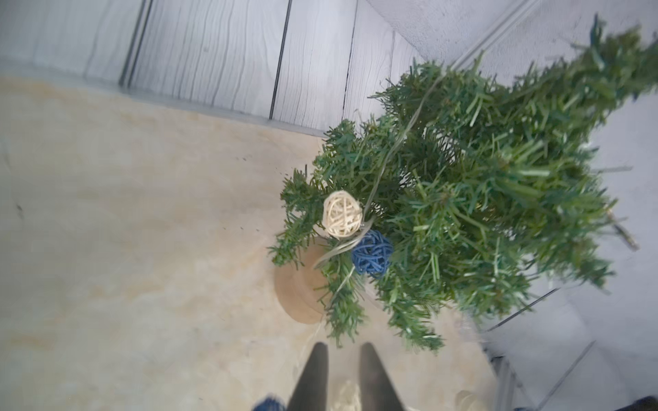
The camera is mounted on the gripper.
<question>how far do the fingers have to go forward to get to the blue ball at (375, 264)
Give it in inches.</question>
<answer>About 2.1 in.</answer>
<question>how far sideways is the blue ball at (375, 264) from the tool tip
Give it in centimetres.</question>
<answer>Right 2.4 cm.</answer>
